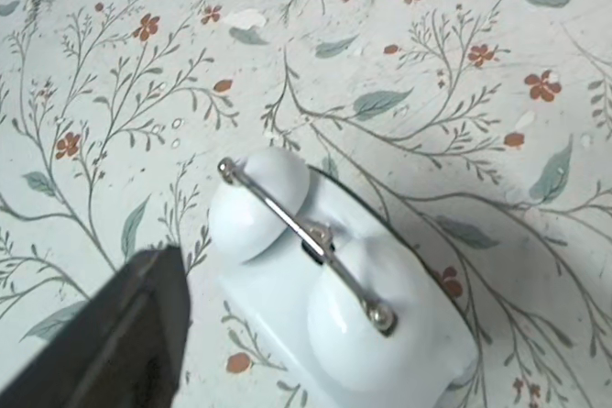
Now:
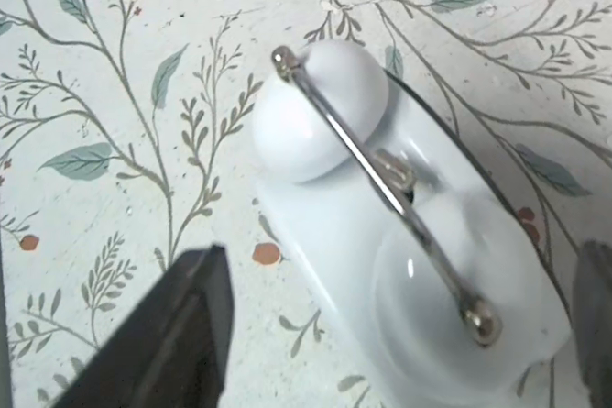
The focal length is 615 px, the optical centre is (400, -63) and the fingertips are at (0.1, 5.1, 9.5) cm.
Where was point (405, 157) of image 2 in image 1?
[324, 220]
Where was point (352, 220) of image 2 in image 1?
[290, 280]
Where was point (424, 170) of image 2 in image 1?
[338, 226]
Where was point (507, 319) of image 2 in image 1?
[401, 312]
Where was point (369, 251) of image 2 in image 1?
[305, 300]
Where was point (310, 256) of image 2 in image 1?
[260, 313]
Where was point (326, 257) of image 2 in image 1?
[272, 312]
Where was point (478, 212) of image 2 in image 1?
[376, 244]
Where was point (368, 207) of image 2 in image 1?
[302, 266]
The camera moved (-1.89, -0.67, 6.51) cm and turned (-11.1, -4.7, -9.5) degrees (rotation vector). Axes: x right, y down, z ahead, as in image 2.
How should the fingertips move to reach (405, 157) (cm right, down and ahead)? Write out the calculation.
Match in image 1: (324, 220)
Lens distortion: small, but non-square pixels can throw off triangulation
Depth ~ 14.4 cm
Right of the camera ~ 0.1 cm
Down from the camera ~ 4.8 cm
Offset = (right, down, depth) - fingertips = (0.1, 4.8, 14.4) - (0.1, 5.1, 9.5) = (0.0, -0.3, 4.9) cm
Between the fingers? no
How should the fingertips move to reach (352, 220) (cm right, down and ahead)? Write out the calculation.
Match in image 1: (290, 280)
Lens distortion: small, but non-square pixels can throw off triangulation
Depth ~ 14.0 cm
Right of the camera ~ -1.1 cm
Down from the camera ~ 6.0 cm
Offset = (right, down, depth) - fingertips = (-1.1, 6.0, 14.0) - (0.1, 5.1, 9.5) = (-1.2, 0.9, 4.5) cm
Between the fingers? no
